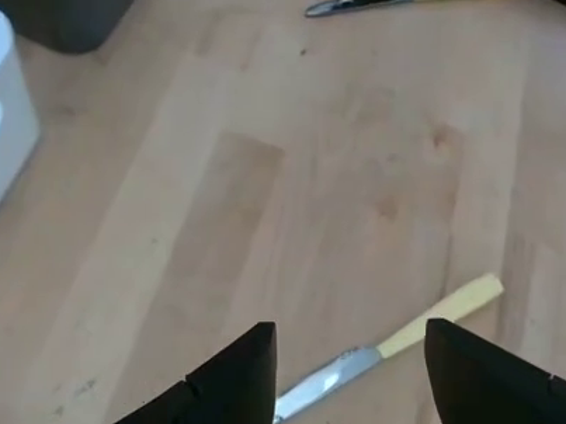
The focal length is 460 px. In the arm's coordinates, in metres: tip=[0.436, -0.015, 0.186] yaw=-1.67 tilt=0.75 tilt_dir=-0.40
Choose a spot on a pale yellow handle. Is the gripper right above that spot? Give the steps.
Pale yellow handle: pixel (485, 288)
Going straight down, the gripper lands at: (244, 392)
Error right in the image ≈ 0.168 m
Error up in the image ≈ 0.073 m
Image right, in the arm's axes = (cos(yaw), sin(yaw)) = (cos(-1.67), sin(-1.67)) = (-0.099, -0.995)
Image up, in the arm's axes = (-sin(yaw), cos(yaw)) = (0.995, -0.099)
Move = error right * image right + error up * image up = 0.168 * (-0.099, -0.995) + 0.073 * (0.995, -0.099) = (0.056, -0.174) m
Target = tip + move = (0.436, -0.015) + (0.056, -0.174) = (0.492, -0.189) m
Length of the move = sqrt(0.056^2 + (-0.174)^2) = 0.183 m
Lined up (within 0.02 m)? 0.183 >= 0.02, so no
